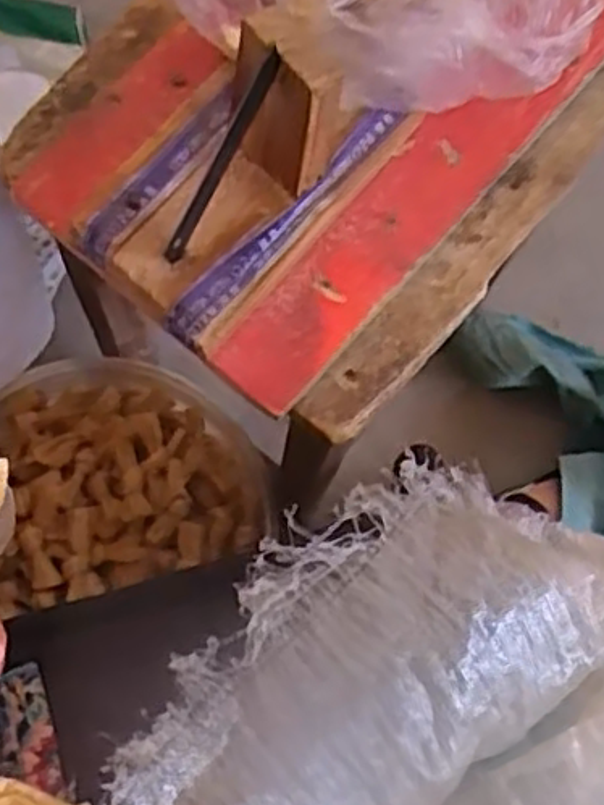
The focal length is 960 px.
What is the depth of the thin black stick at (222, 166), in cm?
39.8
